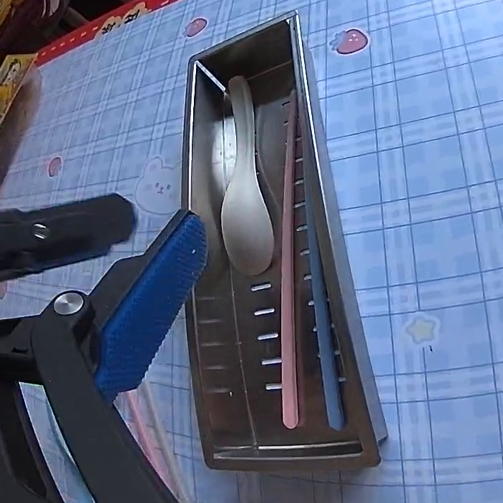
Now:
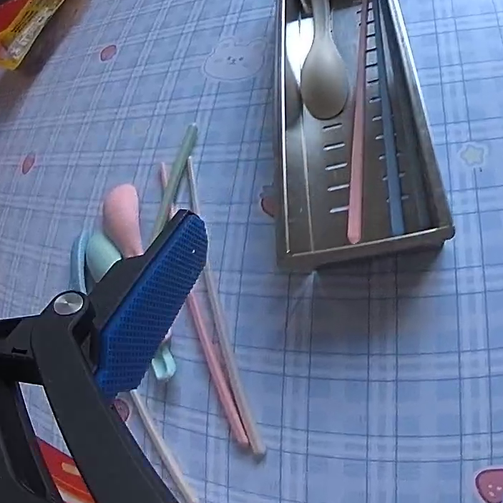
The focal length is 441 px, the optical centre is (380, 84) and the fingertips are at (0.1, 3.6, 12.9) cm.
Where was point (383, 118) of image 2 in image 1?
[313, 277]
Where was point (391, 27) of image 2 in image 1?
[313, 154]
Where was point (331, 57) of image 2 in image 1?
[253, 196]
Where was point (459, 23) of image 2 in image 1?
[407, 134]
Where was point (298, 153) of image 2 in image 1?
[224, 322]
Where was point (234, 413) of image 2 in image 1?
out of view
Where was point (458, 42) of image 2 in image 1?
[406, 164]
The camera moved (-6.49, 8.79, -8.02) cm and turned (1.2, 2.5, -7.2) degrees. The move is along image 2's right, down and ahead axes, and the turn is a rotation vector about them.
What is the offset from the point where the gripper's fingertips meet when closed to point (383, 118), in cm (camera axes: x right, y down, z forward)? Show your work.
Match in image 1: (313, 277)
Lens distortion: too large to triangulate
Depth ≈ 30.9 cm
Right of the camera = (x - centre x) · depth / focal length = (383 - 380) · 30.9 / 441 = 0.2 cm
Down from the camera = (y - centre y) · depth / focal length = (118 - 84) · 30.9 / 441 = 2.4 cm
From the fingertips = (right, down, depth) - fingertips = (0.2, 2.4, 30.9) - (0.1, 3.6, 12.9) = (0.1, -1.2, 18.0) cm
Is that point where the fingertips would close? no
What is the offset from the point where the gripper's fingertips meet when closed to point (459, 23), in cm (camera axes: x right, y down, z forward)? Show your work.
Match in image 1: (407, 134)
Lens distortion: small
Corrected for the turn = (407, 134) rotated by (-1.2, -2.5, 7.2) degrees = (381, 145)
Shift in y = 145 - 23 = 122 px
Pixels from centre = 145 - 84 = 61 px
Depth = (focal length · move down - pixels from centre · move ahead) / shift = (441 · 8.79 - 61 · (-8.02)) / 122 = (3876.39 - (-489.22)) / 122 = 4365.61 / 122 = 35.8 cm
Right of the camera = (x - centre x) · depth / focal length = (459 - 380) · 35.8 / 441 = 6.4 cm
Down from the camera = (y - centre y) · depth / focal length = (23 - 84) · 35.8 / 441 = -5.0 cm
From the fingertips = (right, down, depth) - fingertips = (6.4, -5.0, 35.8) - (0.1, 3.6, 12.9) = (6.3, -8.6, 22.9) cm
Is that point where the fingertips would close? no
